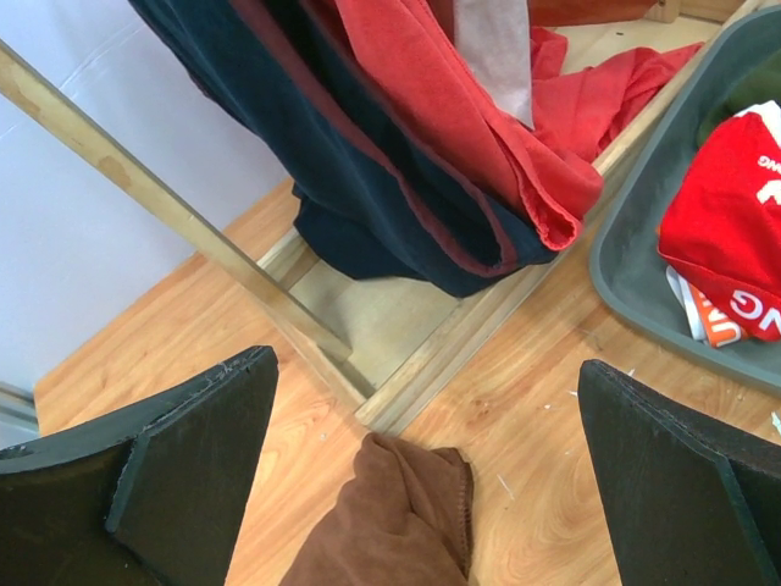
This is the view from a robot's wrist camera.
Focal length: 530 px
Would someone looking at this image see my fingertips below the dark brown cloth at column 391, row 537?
No.
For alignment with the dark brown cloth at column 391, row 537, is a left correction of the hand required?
Yes.
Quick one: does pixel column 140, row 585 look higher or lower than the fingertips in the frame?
Lower.
